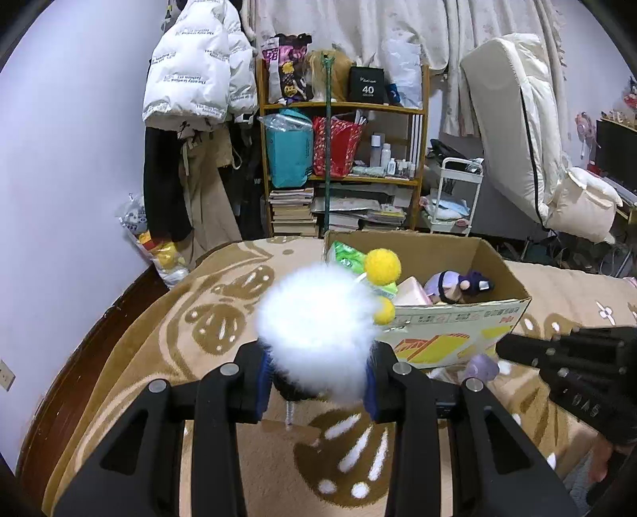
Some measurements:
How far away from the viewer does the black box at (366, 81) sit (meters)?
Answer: 0.78 meters
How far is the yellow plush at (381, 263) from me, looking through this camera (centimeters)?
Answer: 10 centimeters
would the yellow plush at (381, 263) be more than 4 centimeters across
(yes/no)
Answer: No
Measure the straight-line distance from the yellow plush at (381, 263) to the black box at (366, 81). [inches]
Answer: 40 inches
